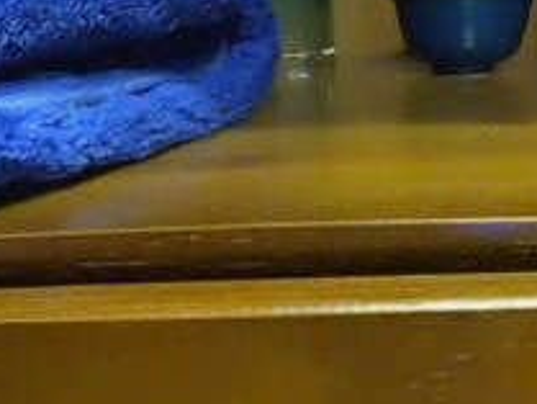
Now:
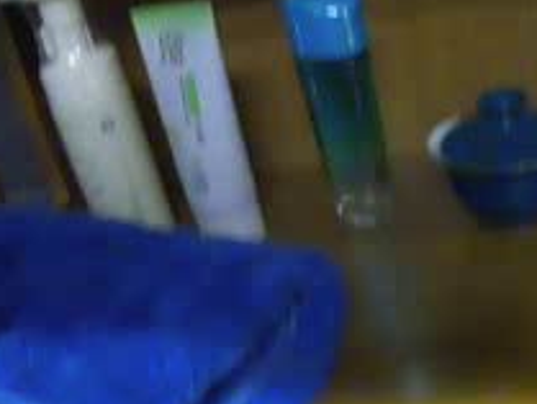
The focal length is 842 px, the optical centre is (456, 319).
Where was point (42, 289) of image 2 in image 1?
out of view
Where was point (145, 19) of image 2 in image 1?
out of view
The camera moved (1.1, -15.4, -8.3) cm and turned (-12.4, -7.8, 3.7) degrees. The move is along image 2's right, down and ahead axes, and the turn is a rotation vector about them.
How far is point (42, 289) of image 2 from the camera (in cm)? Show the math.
Same point in image 1: out of view, so can't triangulate
Depth ≈ 29.8 cm
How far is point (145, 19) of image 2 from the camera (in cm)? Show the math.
Same point in image 1: out of view, so can't triangulate
Depth ≈ 37.2 cm
